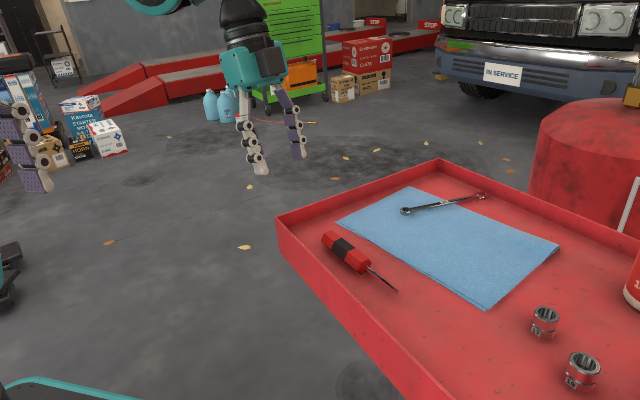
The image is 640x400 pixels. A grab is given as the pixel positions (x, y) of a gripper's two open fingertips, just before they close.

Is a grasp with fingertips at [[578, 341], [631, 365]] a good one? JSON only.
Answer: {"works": false, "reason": "misses"}

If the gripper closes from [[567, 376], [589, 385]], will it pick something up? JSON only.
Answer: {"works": false, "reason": "too_narrow"}

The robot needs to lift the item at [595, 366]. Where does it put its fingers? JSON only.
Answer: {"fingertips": [[552, 364], [607, 392]]}

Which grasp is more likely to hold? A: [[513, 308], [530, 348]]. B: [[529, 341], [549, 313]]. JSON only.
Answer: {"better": "B", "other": "slips"}

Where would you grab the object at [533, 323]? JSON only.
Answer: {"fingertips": [[520, 320], [566, 336]]}

